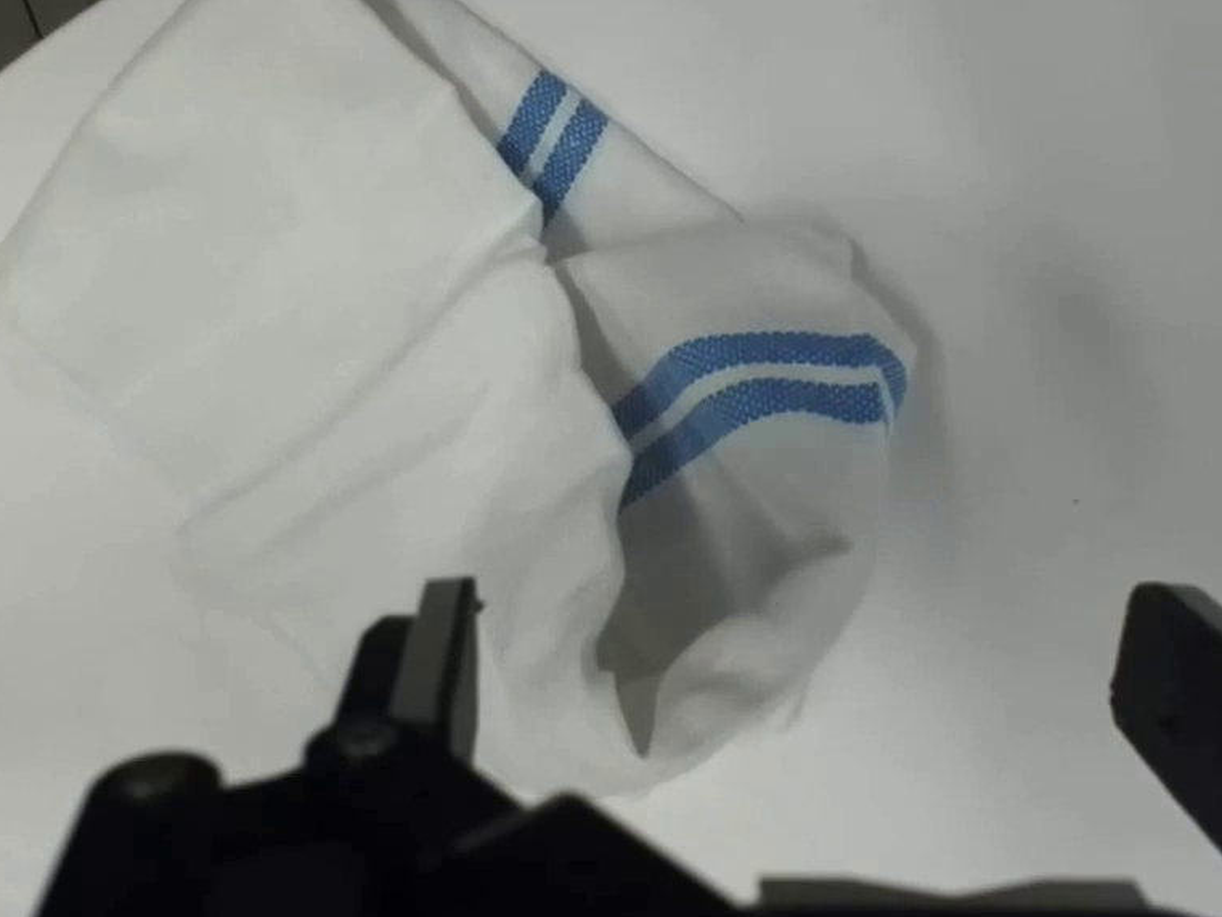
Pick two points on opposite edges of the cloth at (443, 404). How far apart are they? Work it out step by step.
True size ~ 18.2 cm
Opposite edges: (292, 639), (622, 128)
Size in pixels = sqrt((622 - 292)**2 + (639 - 128)**2) = 608 px
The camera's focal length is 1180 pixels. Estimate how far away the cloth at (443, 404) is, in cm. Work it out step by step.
Distance = focal length * true size / size in pixels = 1180 * 18.2 / 608 = 35.3 cm
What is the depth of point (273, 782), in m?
0.119
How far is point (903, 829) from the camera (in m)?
0.334
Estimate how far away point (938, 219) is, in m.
0.307
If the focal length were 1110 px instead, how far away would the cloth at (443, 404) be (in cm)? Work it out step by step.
Distance = focal length * true size / size in pixels = 1110 * 18.2 / 608 = 33.2 cm
